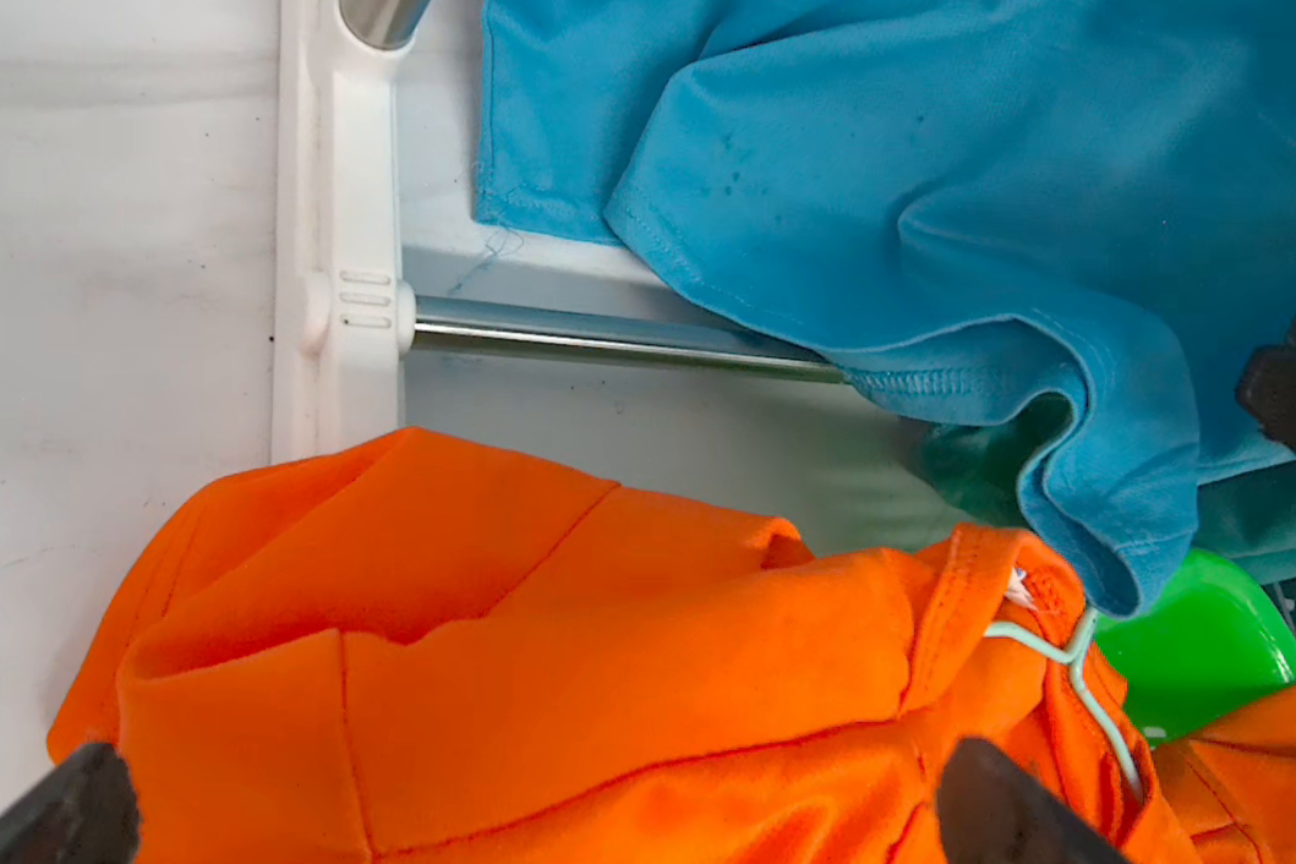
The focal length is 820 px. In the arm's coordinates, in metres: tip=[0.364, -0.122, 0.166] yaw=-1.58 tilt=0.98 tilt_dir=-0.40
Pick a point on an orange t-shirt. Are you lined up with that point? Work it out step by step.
Orange t-shirt: pixel (540, 743)
Going straight down, the gripper lands at: (418, 770)
Error right in the picture ≈ 0.021 m
Error up in the picture ≈ 0.003 m
Picture right, in the arm's axes = (cos(yaw), sin(yaw)) = (cos(-1.58), sin(-1.58)) = (-0.009, -1.000)
Picture up, in the arm's axes = (-sin(yaw), cos(yaw)) = (1.000, -0.009)
Move = error right * picture right + error up * picture up = 0.021 * (-0.009, -1.000) + 0.003 * (1.000, -0.009) = (0.003, -0.021) m
New position = tip + move = (0.364, -0.122) + (0.003, -0.021) = (0.367, -0.143) m
Length of the move = sqrt(0.003^2 + (-0.021)^2) = 0.021 m
Lined up (within 0.02 m)? 0.021 >= 0.02, so no
